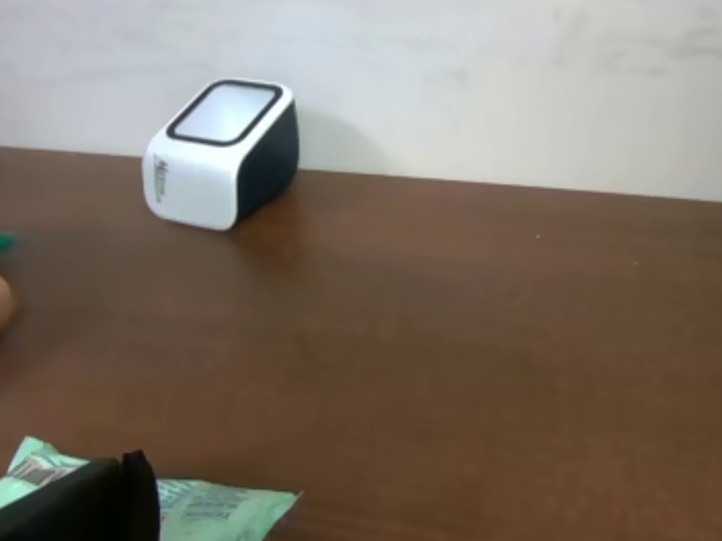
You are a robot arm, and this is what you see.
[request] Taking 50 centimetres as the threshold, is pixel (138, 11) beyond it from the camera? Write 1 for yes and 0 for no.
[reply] 1
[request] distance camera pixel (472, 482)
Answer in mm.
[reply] Roughly 313 millimetres from the viewpoint.
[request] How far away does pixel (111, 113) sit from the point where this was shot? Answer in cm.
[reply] Its depth is about 69.9 centimetres.
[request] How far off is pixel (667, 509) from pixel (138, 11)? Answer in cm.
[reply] Best guess: 59.5 centimetres.
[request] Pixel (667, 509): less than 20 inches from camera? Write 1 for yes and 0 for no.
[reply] 1
